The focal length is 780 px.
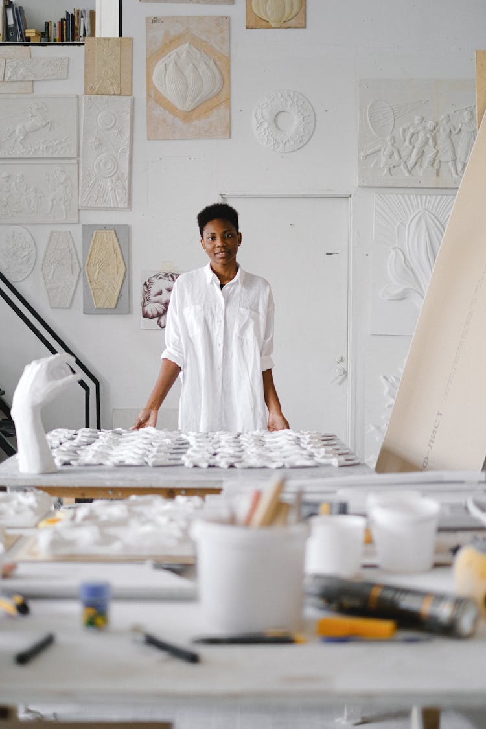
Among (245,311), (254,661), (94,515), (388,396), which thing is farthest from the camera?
(388,396)

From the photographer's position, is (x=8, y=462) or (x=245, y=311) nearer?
(x=8, y=462)

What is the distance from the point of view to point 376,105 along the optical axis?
17.0ft

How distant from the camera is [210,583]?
102cm

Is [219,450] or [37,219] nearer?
[219,450]

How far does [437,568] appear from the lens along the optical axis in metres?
1.25

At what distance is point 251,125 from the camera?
17.1 feet

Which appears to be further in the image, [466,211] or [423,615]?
[466,211]

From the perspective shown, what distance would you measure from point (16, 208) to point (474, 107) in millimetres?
3146

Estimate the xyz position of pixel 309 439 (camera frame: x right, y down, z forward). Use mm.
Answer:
(224, 254, 2627)

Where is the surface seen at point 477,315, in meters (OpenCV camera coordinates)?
(0.69, -0.14, 2.28)

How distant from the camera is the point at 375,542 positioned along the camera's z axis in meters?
1.27

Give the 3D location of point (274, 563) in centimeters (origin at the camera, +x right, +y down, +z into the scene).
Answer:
(4, 25, 99)

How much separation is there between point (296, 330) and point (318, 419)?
625mm

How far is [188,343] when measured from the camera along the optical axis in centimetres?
354

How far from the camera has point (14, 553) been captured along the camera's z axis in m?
1.35

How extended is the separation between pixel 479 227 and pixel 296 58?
3.36 m

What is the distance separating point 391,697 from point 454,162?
15.8 feet

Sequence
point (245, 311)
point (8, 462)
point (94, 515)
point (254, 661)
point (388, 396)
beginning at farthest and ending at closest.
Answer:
point (388, 396) → point (245, 311) → point (8, 462) → point (94, 515) → point (254, 661)

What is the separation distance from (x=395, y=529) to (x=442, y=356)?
125 cm

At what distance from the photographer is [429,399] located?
2.44 meters

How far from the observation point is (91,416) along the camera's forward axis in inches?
208

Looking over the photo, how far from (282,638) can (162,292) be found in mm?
4364
